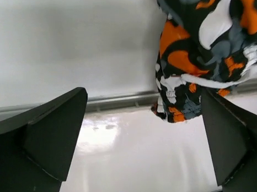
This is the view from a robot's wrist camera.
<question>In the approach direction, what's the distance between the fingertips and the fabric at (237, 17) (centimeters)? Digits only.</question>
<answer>5.7</answer>
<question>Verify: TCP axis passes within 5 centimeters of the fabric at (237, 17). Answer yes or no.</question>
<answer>No</answer>
